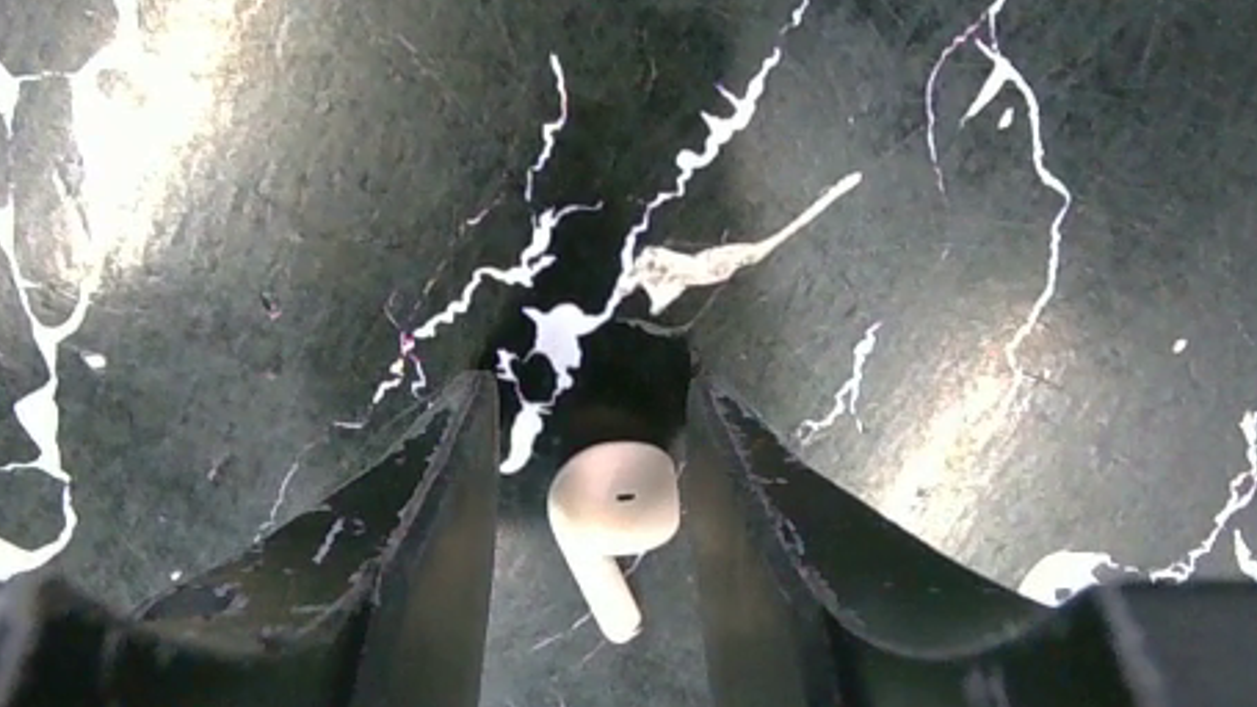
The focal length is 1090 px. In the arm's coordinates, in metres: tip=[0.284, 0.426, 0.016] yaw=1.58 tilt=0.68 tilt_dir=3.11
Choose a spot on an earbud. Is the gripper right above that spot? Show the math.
Earbud: at (611, 495)
Where the gripper would land: (588, 389)
Error right in the picture ≈ 0.003 m
Error up in the picture ≈ -0.012 m
Picture right, in the arm's axes = (cos(yaw), sin(yaw)) = (cos(1.58), sin(1.58)) = (-0.009, 1.000)
Picture up, in the arm's axes = (-sin(yaw), cos(yaw)) = (-1.000, -0.009)
Move = error right × picture right + error up × picture up = 0.003 × (-0.009, 1.000) + (-0.012) × (-1.000, -0.009) = (0.012, 0.003) m
Goal = tip + move = (0.284, 0.426) + (0.012, 0.003) = (0.296, 0.429) m
Length of the move = √(0.012² + 0.003²) = 0.012 m
Lined up (within 0.02 m)? 0.012 < 0.02, so yes
